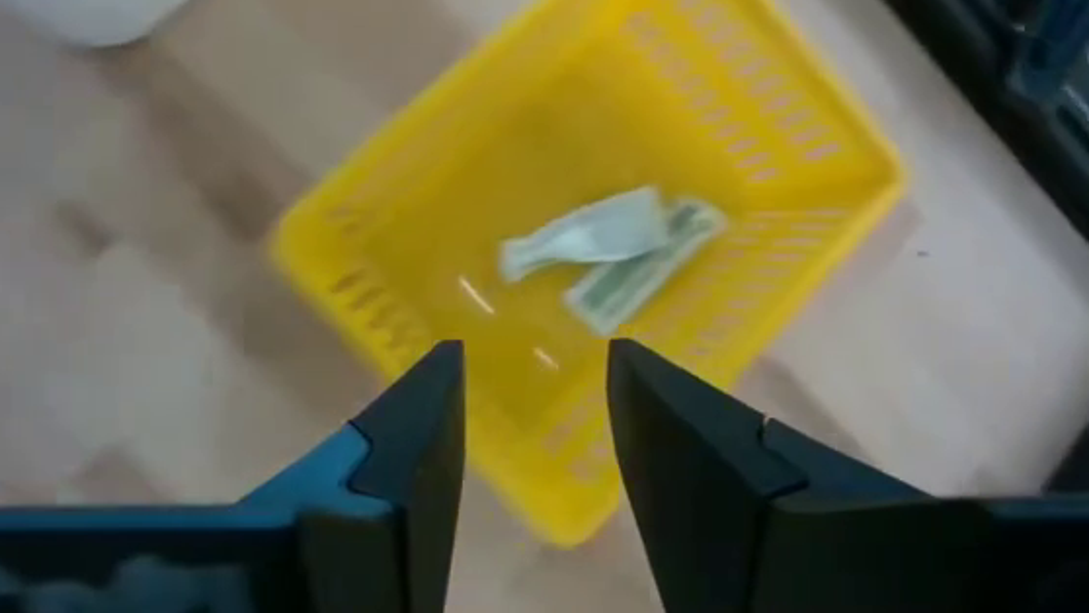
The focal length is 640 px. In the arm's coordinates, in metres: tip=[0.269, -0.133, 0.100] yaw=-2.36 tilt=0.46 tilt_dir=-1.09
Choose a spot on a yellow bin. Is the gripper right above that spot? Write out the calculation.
Yellow bin: pixel (750, 133)
Where the gripper would land: (473, 343)
Error right in the image ≈ 0.094 m
Error up in the image ≈ 0.072 m
Image right, in the arm's axes = (cos(yaw), sin(yaw)) = (cos(-2.36), sin(-2.36)) = (-0.710, -0.704)
Image up, in the arm's axes = (-sin(yaw), cos(yaw)) = (0.704, -0.710)
Move = error right × image right + error up × image up = 0.094 × (-0.710, -0.704) + 0.072 × (0.704, -0.710) = (-0.016, -0.117) m
Target = tip + move = (0.269, -0.133) + (-0.016, -0.117) = (0.253, -0.250) m
Distance to move = √((-0.016)² + (-0.117)²) = 0.118 m
Lined up (within 0.02 m)? 0.118 ≥ 0.02, so no
